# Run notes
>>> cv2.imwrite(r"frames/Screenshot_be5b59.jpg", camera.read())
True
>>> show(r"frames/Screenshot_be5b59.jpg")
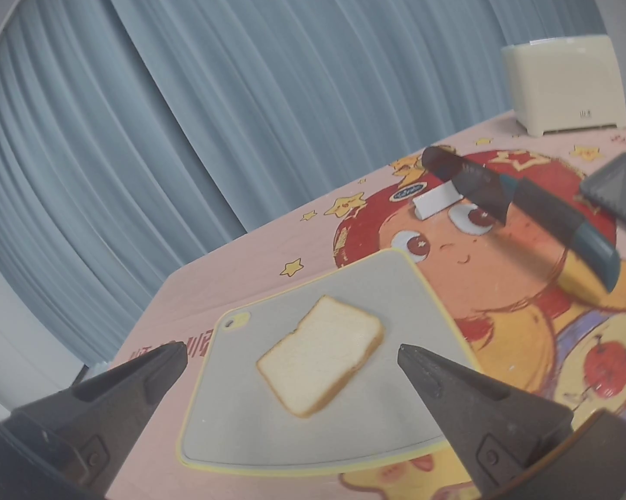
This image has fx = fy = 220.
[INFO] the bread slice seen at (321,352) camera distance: 180 millimetres
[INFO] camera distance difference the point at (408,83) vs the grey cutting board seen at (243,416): 609 millimetres
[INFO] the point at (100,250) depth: 1060 millimetres
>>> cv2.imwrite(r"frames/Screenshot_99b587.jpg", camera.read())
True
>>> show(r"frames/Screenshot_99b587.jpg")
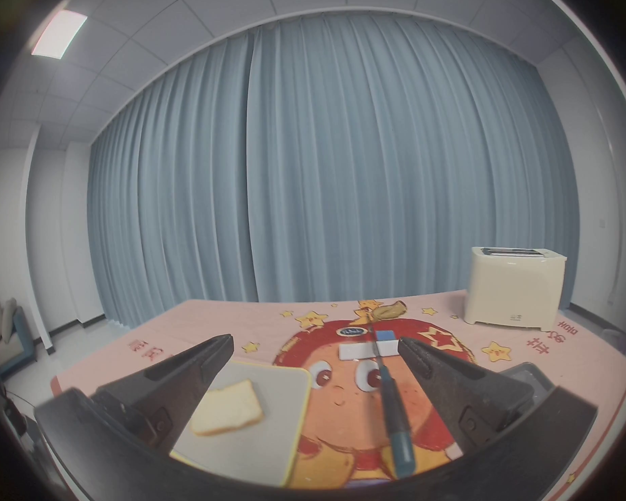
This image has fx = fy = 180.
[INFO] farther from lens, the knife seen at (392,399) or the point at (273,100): the point at (273,100)
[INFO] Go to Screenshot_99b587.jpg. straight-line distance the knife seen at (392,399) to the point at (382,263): 878 millimetres
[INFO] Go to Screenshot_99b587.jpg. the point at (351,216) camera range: 945 millimetres
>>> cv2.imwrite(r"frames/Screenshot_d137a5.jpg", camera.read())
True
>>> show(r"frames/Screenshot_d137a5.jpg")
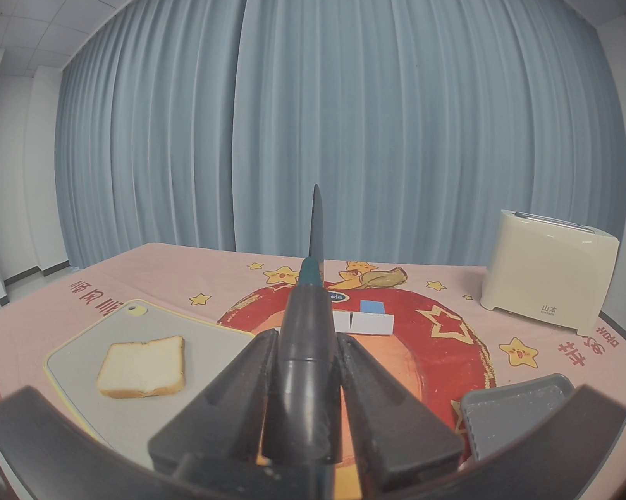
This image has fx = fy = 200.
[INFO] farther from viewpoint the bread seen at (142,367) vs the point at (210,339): the point at (210,339)
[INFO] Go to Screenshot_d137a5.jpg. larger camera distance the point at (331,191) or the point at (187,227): the point at (187,227)
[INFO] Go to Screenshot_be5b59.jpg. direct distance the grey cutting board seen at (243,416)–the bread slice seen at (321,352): 89 millimetres
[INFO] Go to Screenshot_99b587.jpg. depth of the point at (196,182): 1055 millimetres
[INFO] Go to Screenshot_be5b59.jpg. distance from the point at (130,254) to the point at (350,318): 1440 millimetres
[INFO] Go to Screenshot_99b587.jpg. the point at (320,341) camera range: 342 millimetres
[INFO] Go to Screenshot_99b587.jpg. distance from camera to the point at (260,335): 373 millimetres
